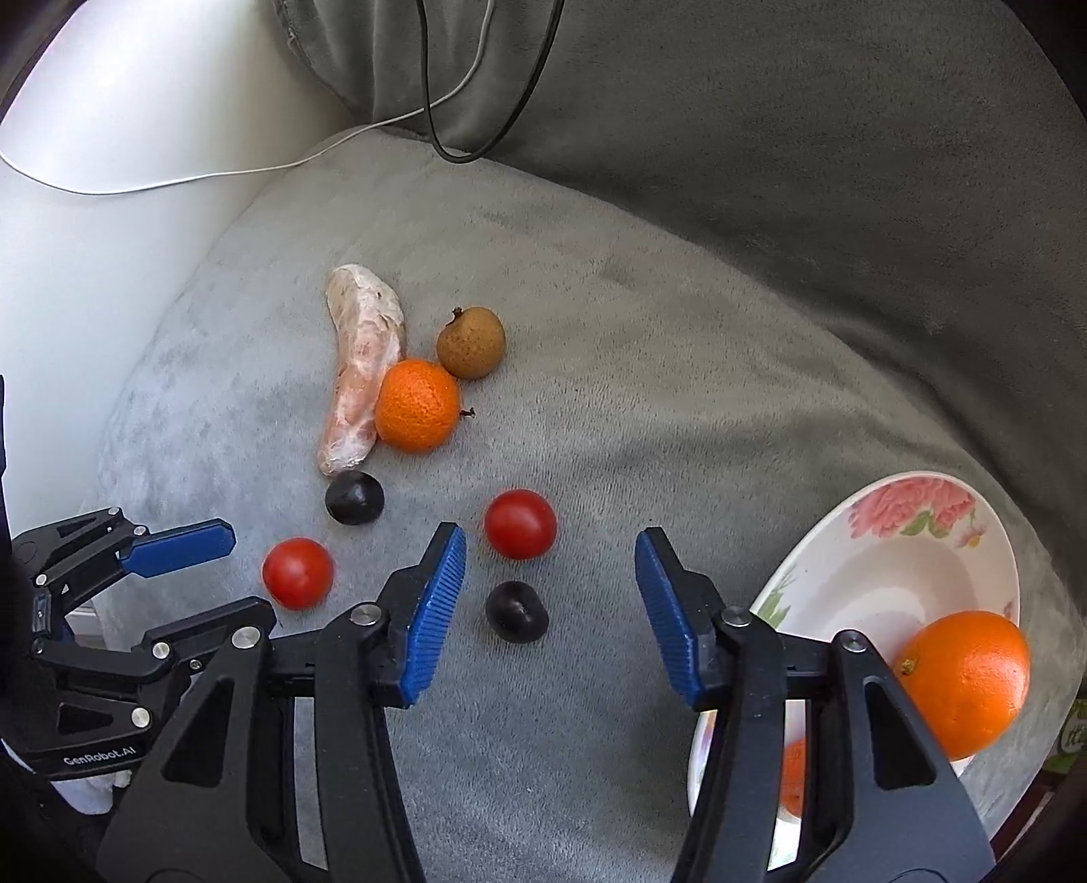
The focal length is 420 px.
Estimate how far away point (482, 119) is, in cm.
20.9
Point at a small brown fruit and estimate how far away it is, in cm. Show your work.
Location: (473, 341)
Edges: (445, 326), (501, 360)
Size in pixels = √((501 - 445)² + (360 - 326)²) = 66 px
Real size ≈ 2.6 cm
Depth = focal length × real size / size in pixels = 420 × 2.6 / 66 = 16.5 cm
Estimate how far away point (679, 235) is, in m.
0.195
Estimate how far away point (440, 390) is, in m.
0.150
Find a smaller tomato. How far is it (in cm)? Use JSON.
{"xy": [296, 571], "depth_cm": 14.0}
